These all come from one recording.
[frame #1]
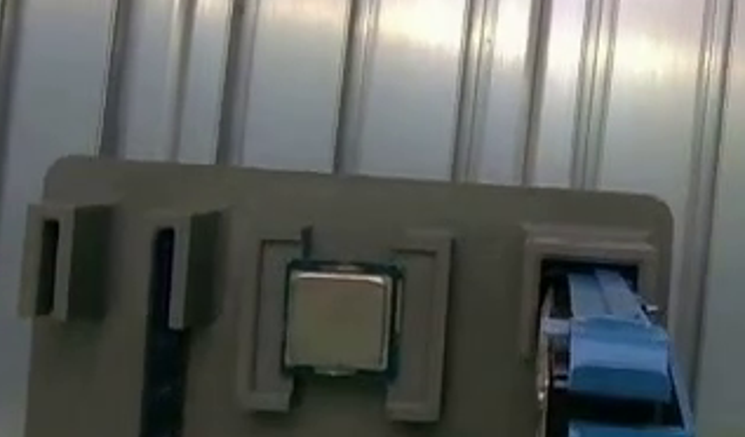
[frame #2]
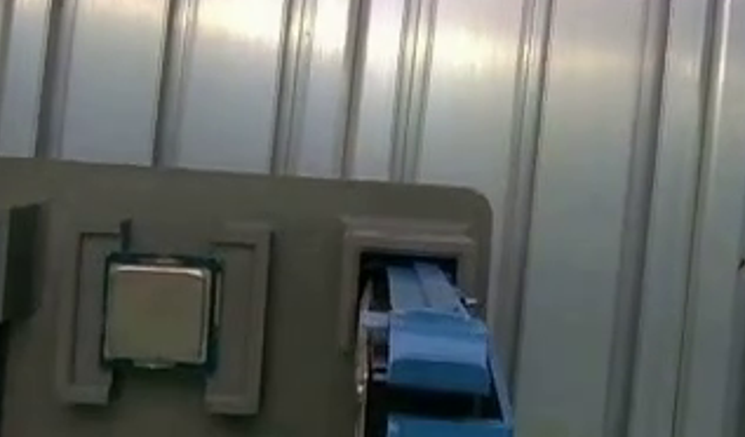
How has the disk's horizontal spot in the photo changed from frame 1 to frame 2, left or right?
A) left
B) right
A) left

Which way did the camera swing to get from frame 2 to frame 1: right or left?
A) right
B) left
B) left

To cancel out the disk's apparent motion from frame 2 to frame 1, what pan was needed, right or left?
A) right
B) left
A) right

